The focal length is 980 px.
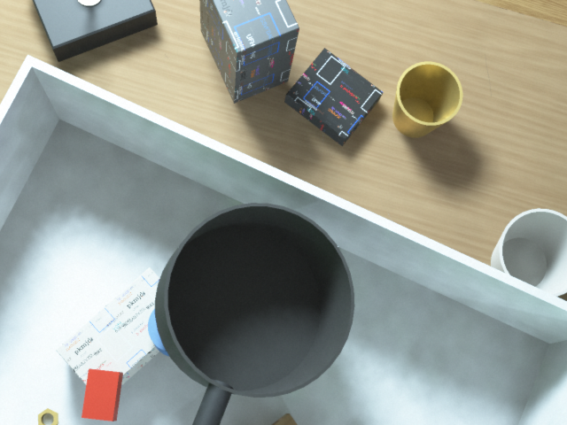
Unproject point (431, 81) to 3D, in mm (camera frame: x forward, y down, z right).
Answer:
(1061, -142, 160)

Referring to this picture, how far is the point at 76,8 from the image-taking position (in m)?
1.056

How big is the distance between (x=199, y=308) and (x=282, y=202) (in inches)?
5.41

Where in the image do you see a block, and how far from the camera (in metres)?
(102, 395), 0.926 metres

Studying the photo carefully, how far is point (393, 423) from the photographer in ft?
3.381

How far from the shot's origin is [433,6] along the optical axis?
1132mm

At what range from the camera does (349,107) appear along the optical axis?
3.509ft

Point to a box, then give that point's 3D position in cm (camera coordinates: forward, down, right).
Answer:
(116, 333), at (95.8, 11.8, -16.3)

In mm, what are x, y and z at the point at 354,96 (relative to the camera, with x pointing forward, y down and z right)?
(1073, -127, 78)

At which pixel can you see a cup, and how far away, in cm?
(425, 98), 109.9 cm

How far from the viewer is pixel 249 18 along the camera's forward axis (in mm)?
947

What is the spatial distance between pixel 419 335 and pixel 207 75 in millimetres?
368

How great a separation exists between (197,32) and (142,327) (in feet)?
1.145

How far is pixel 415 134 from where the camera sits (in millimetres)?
1074

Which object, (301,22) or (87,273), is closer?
(87,273)

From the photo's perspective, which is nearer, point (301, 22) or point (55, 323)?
point (55, 323)

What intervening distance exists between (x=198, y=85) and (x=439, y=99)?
26.6cm

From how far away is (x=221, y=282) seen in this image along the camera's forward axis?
0.943 metres

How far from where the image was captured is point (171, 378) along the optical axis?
1.024 metres
